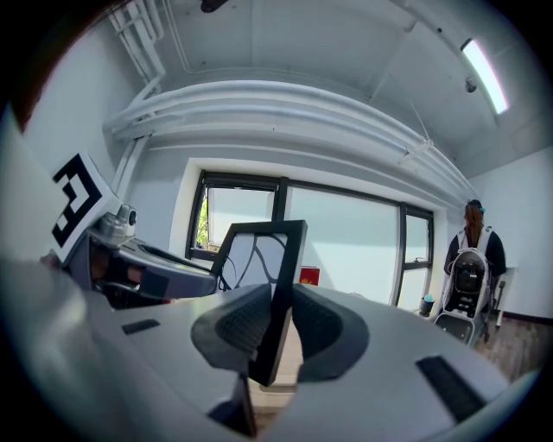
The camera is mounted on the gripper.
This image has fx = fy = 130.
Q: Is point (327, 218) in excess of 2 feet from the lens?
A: Yes.
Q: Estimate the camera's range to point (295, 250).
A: 0.4 feet.
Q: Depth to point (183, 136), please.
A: 3.3 feet.
